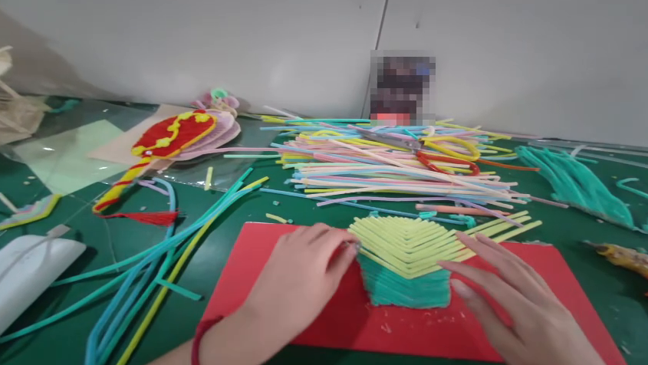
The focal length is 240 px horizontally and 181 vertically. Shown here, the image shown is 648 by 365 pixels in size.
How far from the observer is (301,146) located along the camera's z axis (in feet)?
1.22

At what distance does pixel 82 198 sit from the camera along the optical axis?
35.0 centimetres

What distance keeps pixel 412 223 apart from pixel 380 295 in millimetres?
117

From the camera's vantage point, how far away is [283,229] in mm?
306

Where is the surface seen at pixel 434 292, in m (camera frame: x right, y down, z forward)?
(0.118, 0.155, 0.246)

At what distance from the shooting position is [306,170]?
35.9 cm

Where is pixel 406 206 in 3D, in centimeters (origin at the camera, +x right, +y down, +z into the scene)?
(11.9, 4.5, 33.4)

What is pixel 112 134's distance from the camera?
0.45 m

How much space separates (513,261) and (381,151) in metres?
0.24

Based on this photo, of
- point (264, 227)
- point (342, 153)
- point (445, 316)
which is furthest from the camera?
point (342, 153)

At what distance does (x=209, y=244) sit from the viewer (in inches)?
11.53

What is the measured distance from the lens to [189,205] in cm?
34.2

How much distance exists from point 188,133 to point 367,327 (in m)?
0.42

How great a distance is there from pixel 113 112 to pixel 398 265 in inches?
25.83

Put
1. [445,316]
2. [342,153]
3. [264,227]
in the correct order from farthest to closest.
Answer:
[342,153] → [264,227] → [445,316]

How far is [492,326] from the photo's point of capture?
6.80 inches

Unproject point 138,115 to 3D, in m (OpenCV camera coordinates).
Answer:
(-0.375, -0.181, 0.496)

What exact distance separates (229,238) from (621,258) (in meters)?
0.47

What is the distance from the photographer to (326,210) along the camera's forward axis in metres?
0.33

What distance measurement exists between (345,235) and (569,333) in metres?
0.18

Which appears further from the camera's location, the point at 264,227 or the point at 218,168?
the point at 218,168

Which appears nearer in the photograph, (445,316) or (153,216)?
(445,316)

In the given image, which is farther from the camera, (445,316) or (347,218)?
(347,218)
